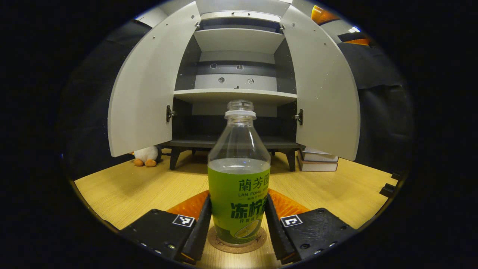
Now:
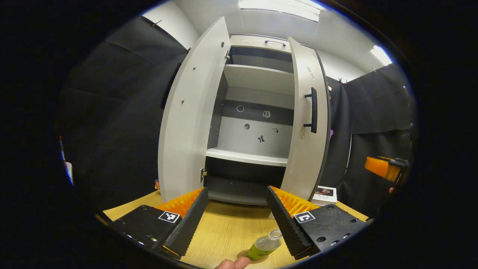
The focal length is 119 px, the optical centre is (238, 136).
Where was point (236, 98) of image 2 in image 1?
[210, 59]
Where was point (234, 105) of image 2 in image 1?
[207, 64]
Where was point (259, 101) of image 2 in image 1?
[232, 58]
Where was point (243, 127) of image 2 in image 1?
[218, 81]
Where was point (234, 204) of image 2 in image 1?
hidden
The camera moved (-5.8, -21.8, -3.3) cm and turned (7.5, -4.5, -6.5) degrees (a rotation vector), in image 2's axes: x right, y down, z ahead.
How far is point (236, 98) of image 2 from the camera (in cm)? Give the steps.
Same point in image 1: (210, 59)
Lens distortion: too large to triangulate
Depth ≈ 68.0 cm
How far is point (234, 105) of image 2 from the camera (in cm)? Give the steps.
Same point in image 1: (207, 64)
Lens distortion: too large to triangulate
Depth ≈ 68.1 cm
